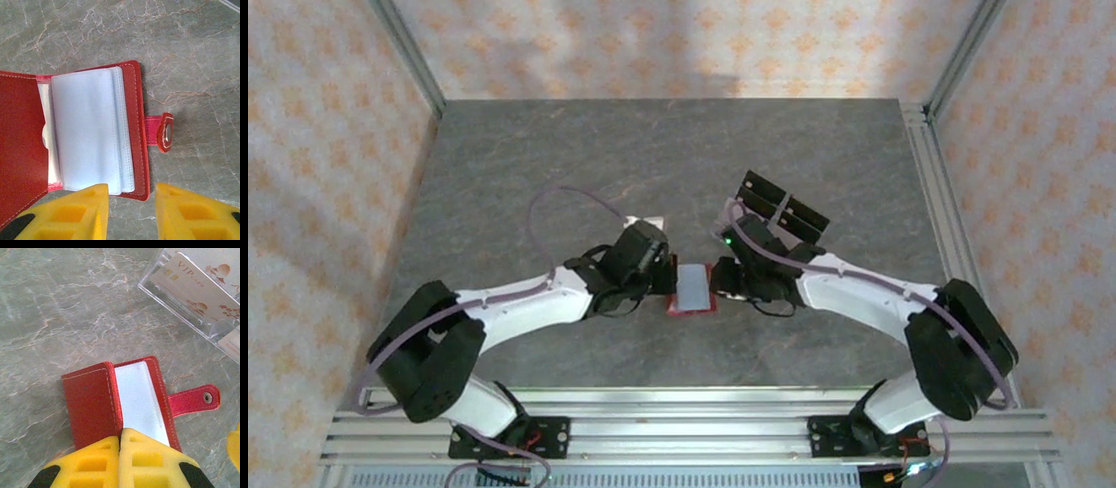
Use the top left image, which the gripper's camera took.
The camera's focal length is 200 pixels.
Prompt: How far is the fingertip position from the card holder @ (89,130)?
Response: 3 inches

